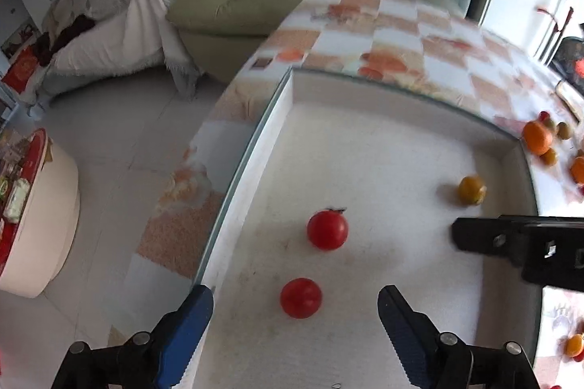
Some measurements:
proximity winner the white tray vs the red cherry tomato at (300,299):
The red cherry tomato.
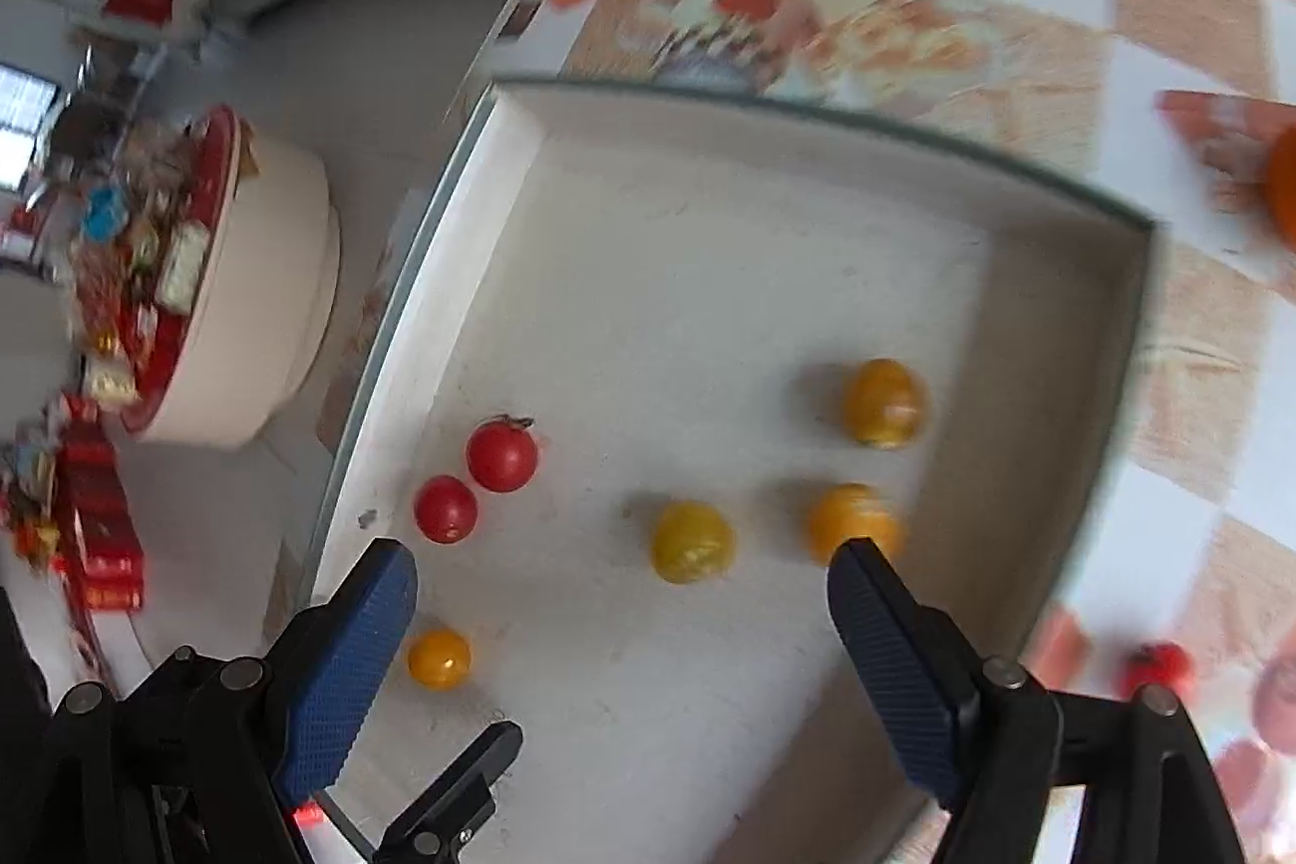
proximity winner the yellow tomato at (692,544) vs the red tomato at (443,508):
The yellow tomato.
